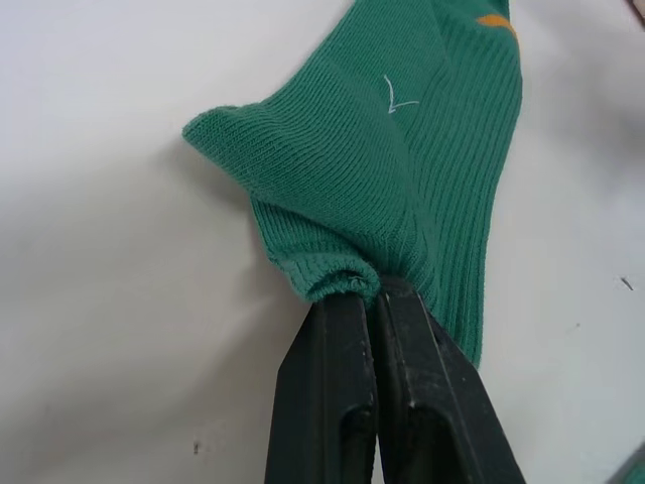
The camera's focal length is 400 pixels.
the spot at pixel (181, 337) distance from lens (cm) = 9.8
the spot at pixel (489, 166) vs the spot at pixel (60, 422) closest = spot at pixel (60, 422)
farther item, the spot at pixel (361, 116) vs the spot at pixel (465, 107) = spot at pixel (465, 107)
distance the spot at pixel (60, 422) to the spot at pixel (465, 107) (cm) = 15.0
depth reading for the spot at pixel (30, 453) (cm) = 8.1
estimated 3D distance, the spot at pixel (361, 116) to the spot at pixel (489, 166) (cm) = 5.5
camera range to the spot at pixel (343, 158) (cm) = 9.8
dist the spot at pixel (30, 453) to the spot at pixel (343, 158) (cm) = 9.3
